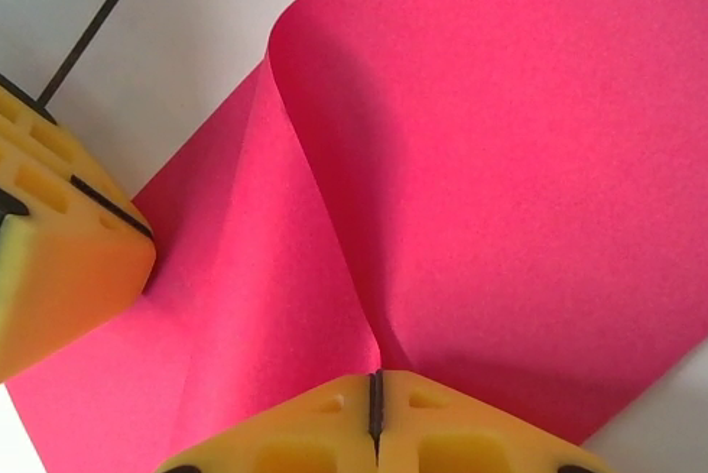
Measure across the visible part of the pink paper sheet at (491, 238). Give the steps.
Physical size ≈ 9.9 cm
Opposite edges: (292, 6), (630, 401)
Size in pixels = √((630 − 292)² + (401 − 6)²) = 520 px
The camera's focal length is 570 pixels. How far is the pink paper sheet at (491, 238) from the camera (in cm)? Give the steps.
Depth = focal length × physical size / size in pixels = 570 × 9.9 / 520 = 10.9 cm
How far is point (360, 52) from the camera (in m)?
0.12
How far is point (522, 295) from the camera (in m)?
0.10
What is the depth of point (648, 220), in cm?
9.1
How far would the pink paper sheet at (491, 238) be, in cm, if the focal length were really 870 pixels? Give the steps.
Depth = focal length × physical size / size in pixels = 870 × 9.9 / 520 = 16.6 cm
